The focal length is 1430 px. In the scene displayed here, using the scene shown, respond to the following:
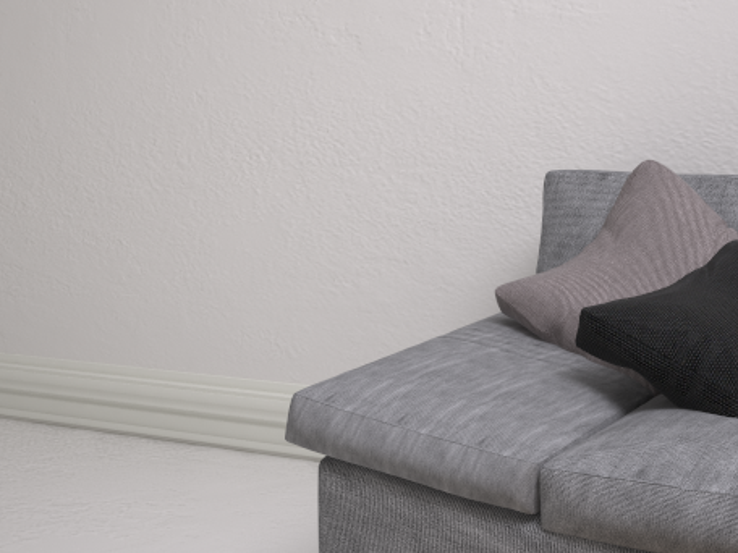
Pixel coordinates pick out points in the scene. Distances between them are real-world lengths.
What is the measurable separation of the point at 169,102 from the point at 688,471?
6.94 feet

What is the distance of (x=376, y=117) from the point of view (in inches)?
133

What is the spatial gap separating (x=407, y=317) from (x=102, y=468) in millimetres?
877

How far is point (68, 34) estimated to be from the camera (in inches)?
150

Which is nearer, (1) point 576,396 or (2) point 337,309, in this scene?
(1) point 576,396

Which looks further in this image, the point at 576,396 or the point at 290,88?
the point at 290,88

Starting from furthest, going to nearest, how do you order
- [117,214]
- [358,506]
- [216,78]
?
[117,214]
[216,78]
[358,506]

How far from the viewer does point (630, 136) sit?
3.05 meters

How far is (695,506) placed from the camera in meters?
1.87

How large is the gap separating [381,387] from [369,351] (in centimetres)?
127

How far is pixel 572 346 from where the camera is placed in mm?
2493

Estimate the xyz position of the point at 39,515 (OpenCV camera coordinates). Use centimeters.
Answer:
(-75, 54, 327)

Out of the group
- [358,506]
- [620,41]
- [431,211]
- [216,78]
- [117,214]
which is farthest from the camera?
[117,214]

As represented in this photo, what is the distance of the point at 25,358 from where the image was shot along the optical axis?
4.08 m

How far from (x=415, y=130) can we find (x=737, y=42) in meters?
0.78

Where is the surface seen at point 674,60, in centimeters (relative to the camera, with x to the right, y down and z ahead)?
(64, -45, 298)

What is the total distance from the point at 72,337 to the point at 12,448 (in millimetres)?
350

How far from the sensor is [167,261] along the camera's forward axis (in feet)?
12.4

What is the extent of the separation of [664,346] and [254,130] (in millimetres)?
1630

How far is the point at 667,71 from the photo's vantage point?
299 centimetres

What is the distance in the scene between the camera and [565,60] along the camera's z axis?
310cm

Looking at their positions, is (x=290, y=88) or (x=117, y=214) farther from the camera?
(x=117, y=214)

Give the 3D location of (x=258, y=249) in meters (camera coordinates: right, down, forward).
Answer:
(-0.28, -0.07, 3.61)
